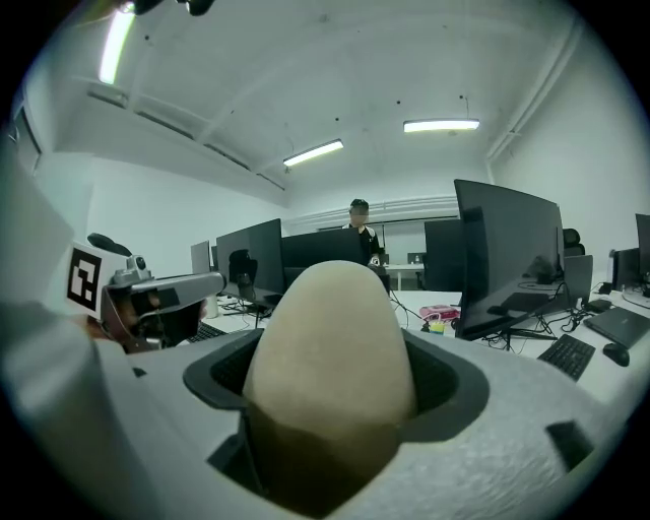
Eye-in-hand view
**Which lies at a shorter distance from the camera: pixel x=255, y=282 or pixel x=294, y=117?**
pixel x=255, y=282

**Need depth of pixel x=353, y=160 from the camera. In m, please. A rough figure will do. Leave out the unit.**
3.4

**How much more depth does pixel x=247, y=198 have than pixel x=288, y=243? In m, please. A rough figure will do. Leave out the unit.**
2.2

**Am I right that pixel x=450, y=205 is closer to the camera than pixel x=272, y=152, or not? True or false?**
true

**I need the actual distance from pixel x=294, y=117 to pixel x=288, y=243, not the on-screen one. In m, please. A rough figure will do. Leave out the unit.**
2.6

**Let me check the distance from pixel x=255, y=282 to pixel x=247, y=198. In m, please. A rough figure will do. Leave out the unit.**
3.4

